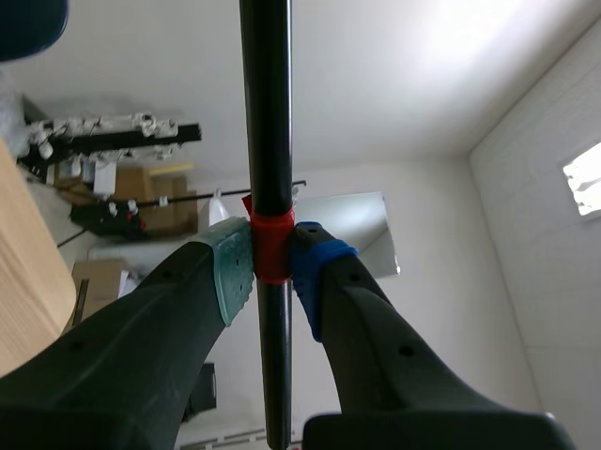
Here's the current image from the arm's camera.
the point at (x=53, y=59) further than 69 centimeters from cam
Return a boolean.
True
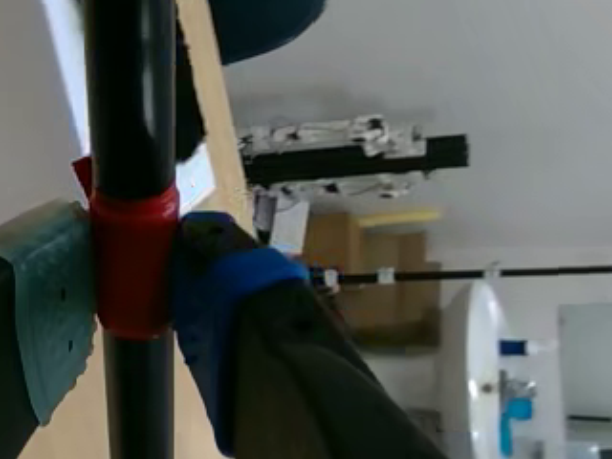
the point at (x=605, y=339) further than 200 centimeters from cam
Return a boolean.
True
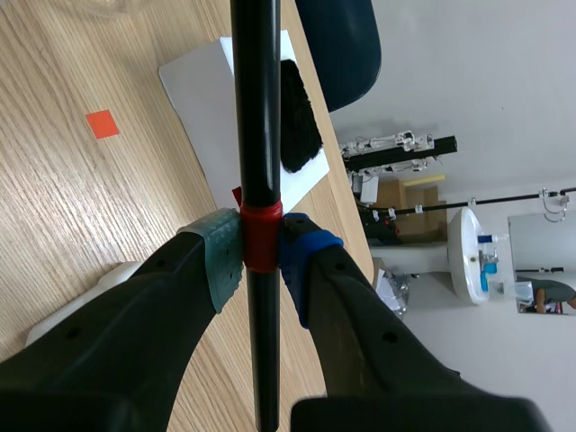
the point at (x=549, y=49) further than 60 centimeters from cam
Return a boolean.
True
